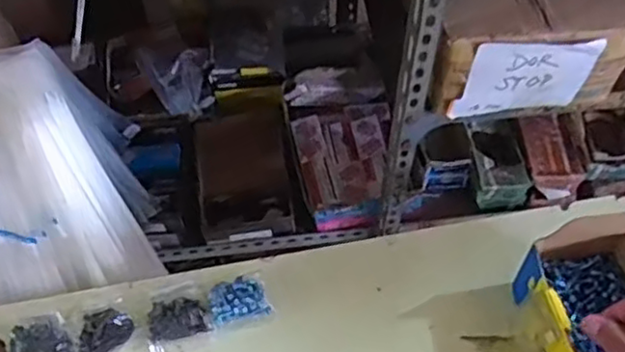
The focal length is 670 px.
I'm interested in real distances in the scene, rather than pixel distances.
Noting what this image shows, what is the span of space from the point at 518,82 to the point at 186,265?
54.5 cm

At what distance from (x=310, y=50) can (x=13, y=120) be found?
2.452 ft

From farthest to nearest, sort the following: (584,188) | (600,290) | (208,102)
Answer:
(208,102)
(584,188)
(600,290)

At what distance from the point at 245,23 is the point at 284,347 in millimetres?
646

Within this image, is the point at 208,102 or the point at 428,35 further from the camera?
the point at 208,102

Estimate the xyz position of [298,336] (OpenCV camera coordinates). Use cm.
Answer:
(-1.5, 16.7, 69.7)

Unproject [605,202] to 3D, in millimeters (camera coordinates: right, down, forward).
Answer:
(341, 30, 795)

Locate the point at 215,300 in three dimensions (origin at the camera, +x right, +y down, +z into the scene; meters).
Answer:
(-0.101, 0.130, 0.694)

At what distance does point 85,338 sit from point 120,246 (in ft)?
0.352

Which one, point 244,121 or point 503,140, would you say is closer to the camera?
point 503,140

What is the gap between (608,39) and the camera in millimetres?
703

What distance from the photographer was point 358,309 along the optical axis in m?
0.715

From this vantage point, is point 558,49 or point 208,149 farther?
point 208,149

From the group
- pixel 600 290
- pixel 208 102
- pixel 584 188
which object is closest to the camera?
pixel 600 290

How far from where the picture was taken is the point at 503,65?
71.3 centimetres

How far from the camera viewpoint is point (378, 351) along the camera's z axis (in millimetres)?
693

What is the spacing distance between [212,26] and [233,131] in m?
0.196

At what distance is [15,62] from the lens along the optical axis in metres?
0.587

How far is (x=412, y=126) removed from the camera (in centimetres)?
79.8

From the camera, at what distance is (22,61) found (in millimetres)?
591

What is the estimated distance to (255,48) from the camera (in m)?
1.078

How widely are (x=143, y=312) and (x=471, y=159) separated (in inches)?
20.82

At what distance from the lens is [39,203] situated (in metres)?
0.648
